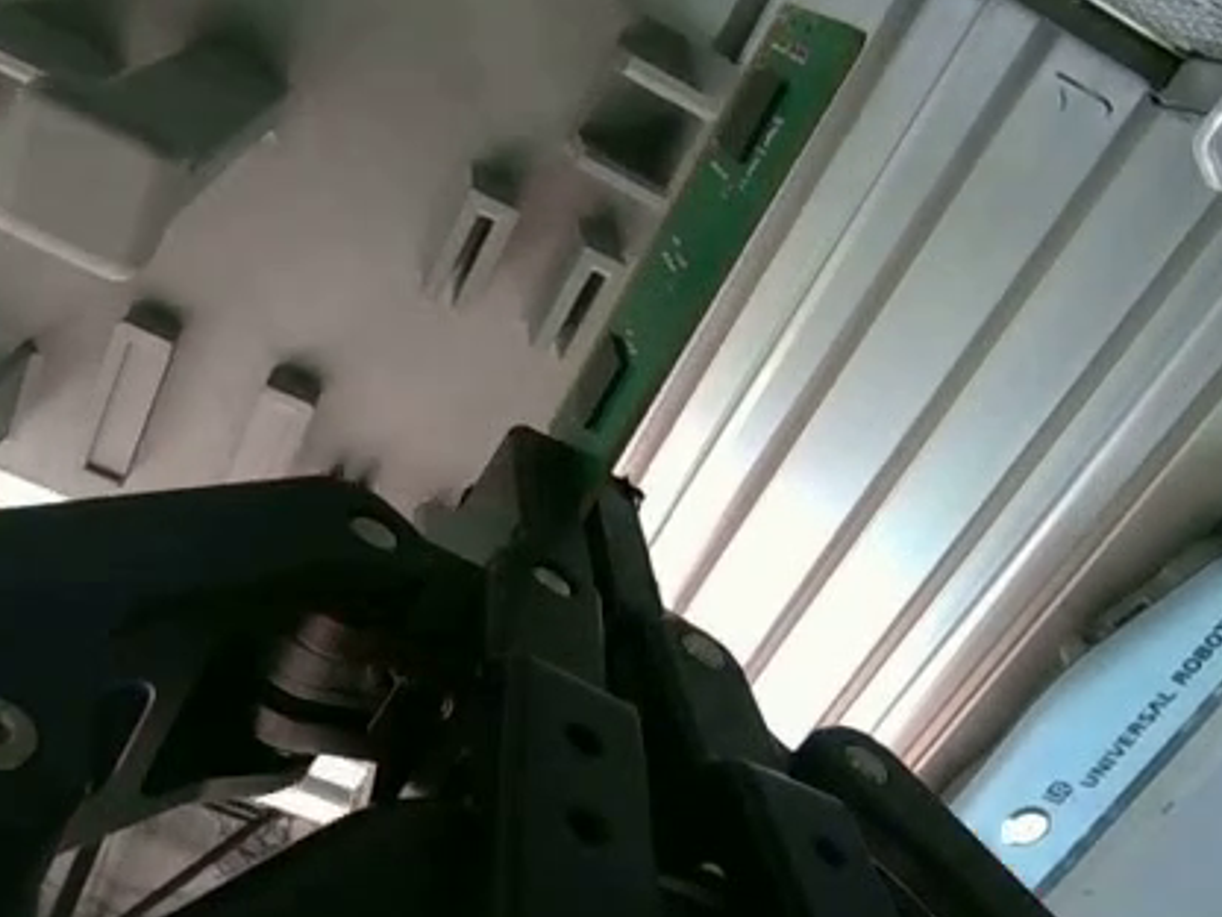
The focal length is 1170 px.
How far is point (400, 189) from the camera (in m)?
0.343
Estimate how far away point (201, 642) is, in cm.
10.0
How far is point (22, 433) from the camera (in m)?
0.384
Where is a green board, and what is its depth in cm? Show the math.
Position in the image: (697, 216)
Edge pixels: (579, 442), (827, 19)
Size in the image = sqrt((827 - 579)**2 + (442 - 19)**2) = 490 px
Physical size ~ 6.2 cm
Depth = focal length * physical size / size in the image = 1170 * 6.2 / 490 = 14.8 cm
